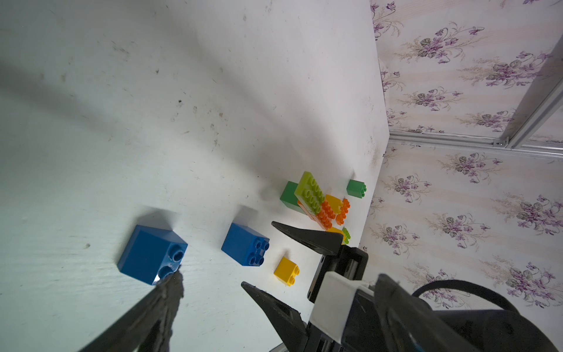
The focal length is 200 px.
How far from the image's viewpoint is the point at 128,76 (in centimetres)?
13.5

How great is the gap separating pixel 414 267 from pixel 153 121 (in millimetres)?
970

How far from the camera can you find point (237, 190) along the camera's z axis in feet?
0.760

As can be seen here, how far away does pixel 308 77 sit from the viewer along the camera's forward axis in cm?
29.9

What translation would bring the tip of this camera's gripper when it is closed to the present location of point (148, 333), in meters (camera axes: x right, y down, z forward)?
(-0.049, 0.006, -0.021)

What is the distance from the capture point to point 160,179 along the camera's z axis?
0.539 feet

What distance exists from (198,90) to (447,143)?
1.019 m

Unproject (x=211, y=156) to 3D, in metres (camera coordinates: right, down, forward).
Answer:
(-0.066, -0.016, 0.196)

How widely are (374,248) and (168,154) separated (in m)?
0.927

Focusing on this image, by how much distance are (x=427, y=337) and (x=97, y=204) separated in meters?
0.190

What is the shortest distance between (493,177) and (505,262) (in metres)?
0.278

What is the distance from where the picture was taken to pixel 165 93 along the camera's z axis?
154mm

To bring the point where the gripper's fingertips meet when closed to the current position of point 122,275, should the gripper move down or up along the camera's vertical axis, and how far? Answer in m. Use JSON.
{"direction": "down", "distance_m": 0.025}

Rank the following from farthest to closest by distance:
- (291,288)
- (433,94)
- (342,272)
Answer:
1. (433,94)
2. (291,288)
3. (342,272)

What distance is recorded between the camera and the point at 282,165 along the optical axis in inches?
11.47

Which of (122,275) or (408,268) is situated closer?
(122,275)

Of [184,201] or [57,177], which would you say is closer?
[57,177]

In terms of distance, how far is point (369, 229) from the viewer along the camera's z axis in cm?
89.4

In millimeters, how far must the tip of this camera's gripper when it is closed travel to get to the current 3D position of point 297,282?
361

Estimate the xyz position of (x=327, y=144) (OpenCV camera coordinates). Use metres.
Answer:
(0.101, -0.056, 0.399)

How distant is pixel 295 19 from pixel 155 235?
0.278m

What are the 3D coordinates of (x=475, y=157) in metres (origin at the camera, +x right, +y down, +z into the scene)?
(0.781, -0.061, 0.775)

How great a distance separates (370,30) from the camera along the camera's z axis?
465mm

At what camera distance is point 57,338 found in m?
0.133

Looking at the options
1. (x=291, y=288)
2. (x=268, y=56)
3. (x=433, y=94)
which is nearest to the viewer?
(x=268, y=56)

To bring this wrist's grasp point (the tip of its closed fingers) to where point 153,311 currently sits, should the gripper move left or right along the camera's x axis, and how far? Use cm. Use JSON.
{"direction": "left", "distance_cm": 4.8}

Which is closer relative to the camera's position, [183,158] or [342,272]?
[183,158]
